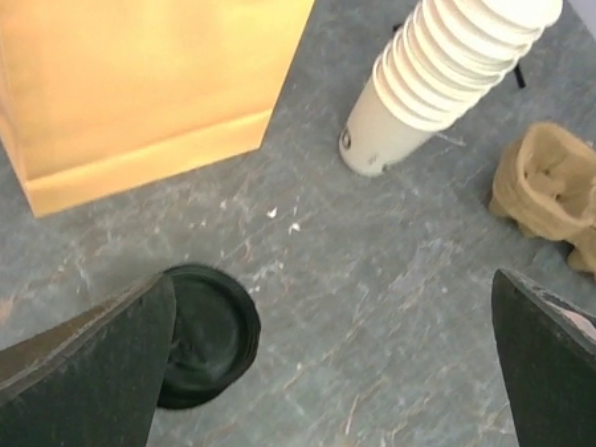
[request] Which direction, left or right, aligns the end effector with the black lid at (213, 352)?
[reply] Pretty sure it's left.
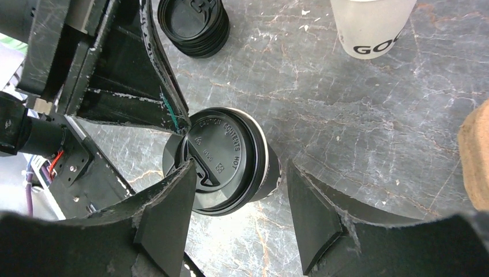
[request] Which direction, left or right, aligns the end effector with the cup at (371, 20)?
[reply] Pretty sure it's right.
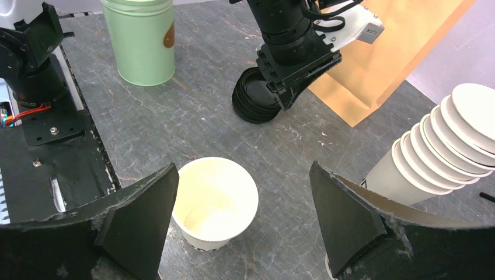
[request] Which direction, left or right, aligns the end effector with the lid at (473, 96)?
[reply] Pretty sure it's right.
